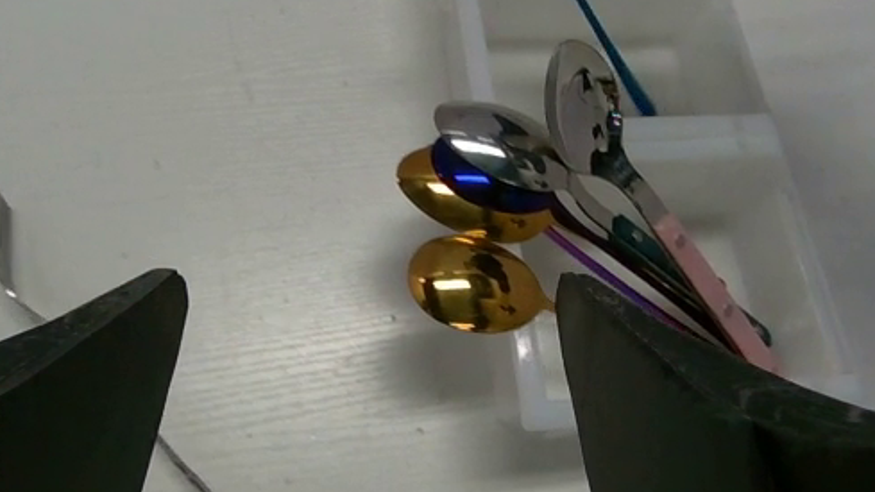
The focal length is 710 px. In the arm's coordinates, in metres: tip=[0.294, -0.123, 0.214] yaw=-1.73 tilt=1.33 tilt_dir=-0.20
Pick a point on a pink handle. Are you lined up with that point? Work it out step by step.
Pink handle: pixel (689, 260)
Going straight down, the gripper lands at: (329, 427)
Error right in the image ≈ 0.157 m
Error up in the image ≈ 0.067 m
Image right, in the arm's axes = (cos(yaw), sin(yaw)) = (cos(-1.73), sin(-1.73)) = (-0.159, -0.987)
Image up, in the arm's axes = (-sin(yaw), cos(yaw)) = (0.987, -0.159)
Move = error right · image right + error up · image up = 0.157 · (-0.159, -0.987) + 0.067 · (0.987, -0.159) = (0.041, -0.166) m
New position = tip + move = (0.294, -0.123) + (0.041, -0.166) = (0.335, -0.289) m
Distance to move = √(0.041² + (-0.166)²) = 0.171 m
Lined up (within 0.02 m)? 0.171 ≥ 0.02, so no
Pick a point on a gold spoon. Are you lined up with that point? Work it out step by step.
Gold spoon: pixel (471, 283)
Going straight down, the gripper lands at: (329, 427)
Error right in the image ≈ 0.049 m
Error up in the image ≈ 0.041 m
Image right, in the arm's axes = (cos(yaw), sin(yaw)) = (cos(-1.73), sin(-1.73)) = (-0.159, -0.987)
Image up, in the arm's axes = (-sin(yaw), cos(yaw)) = (0.987, -0.159)
Move = error right · image right + error up · image up = 0.049 · (-0.159, -0.987) + 0.041 · (0.987, -0.159) = (0.033, -0.055) m
New position = tip + move = (0.294, -0.123) + (0.033, -0.055) = (0.327, -0.178) m
Distance to move = √(0.033² + (-0.055)²) = 0.064 m
Lined up (within 0.02 m)? 0.064 ≥ 0.02, so no
